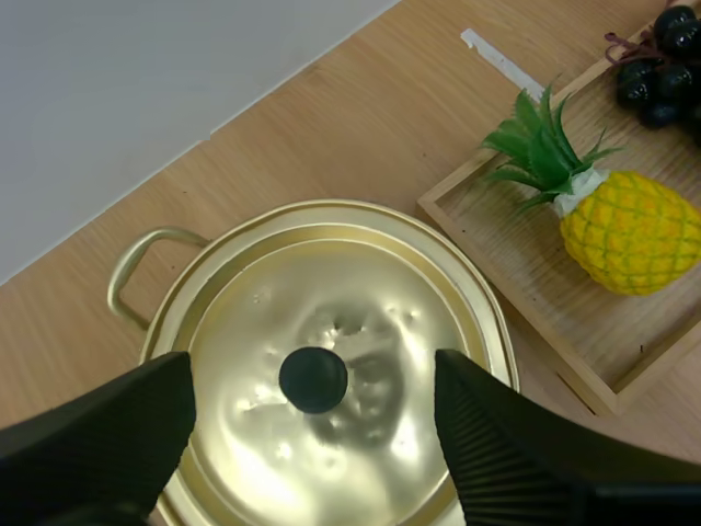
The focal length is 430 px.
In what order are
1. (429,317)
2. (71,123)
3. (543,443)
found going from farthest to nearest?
(71,123), (429,317), (543,443)

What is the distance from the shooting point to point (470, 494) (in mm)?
88

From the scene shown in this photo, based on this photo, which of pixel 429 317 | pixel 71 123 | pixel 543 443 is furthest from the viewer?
pixel 71 123

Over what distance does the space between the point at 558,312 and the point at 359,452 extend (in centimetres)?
14.7

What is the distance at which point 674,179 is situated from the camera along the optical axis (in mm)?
267

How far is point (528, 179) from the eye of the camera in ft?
0.788

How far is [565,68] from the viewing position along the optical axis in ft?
1.006

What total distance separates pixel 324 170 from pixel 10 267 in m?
0.225

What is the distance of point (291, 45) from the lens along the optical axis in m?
0.302

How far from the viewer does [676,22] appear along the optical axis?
252mm

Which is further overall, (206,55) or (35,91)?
(206,55)

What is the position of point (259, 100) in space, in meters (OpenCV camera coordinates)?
(-0.075, -0.122, 0.320)

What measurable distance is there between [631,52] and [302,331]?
0.902 ft

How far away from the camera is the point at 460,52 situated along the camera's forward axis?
0.318m

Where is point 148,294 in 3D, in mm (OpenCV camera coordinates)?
(-140, 22, 283)

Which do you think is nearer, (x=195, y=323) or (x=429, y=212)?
(x=195, y=323)

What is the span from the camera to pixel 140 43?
229 millimetres

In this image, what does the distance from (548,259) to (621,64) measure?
14.1cm

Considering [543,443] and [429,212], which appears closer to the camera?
[543,443]

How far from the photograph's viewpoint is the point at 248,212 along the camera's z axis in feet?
0.968

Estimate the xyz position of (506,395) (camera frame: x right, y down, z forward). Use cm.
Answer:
(3.0, 2.7, 8.6)

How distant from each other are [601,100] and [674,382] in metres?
0.186

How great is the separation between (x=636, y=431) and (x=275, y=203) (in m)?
0.260
